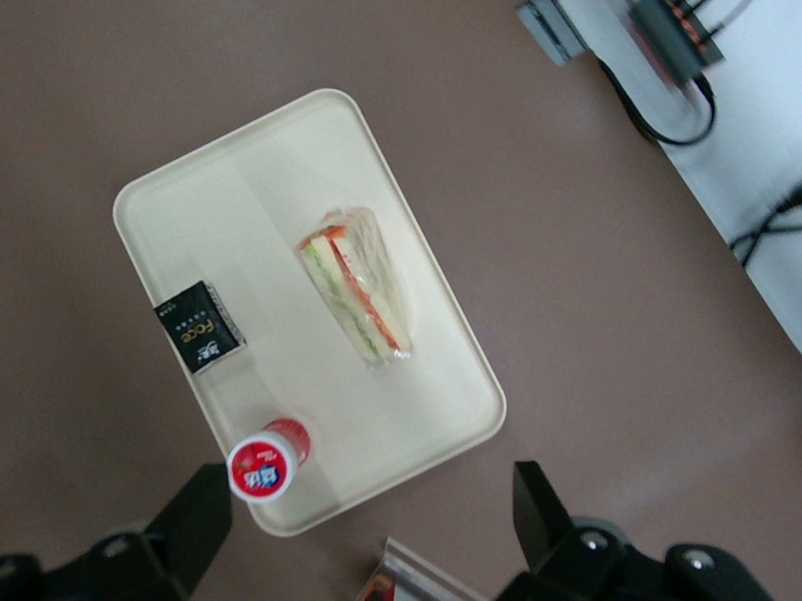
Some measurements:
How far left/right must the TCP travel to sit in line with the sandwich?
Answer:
left 3.2 cm
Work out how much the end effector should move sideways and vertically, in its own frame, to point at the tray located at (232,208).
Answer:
left 16.5 cm, then up 10.3 cm
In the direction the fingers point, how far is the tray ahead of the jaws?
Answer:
34.0 cm
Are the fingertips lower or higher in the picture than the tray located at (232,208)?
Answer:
lower
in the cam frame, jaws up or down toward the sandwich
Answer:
up
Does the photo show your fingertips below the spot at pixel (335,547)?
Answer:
no
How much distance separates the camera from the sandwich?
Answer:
39.2 cm
